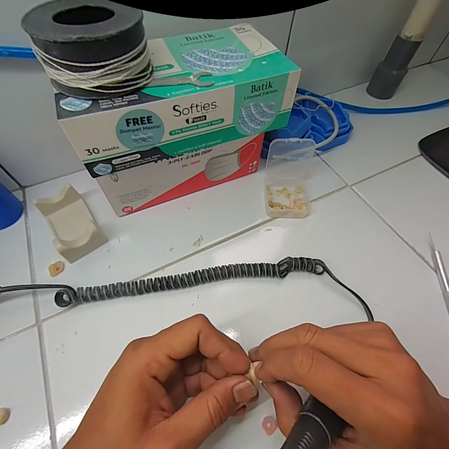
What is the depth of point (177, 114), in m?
0.227
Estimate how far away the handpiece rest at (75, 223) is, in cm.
29.3
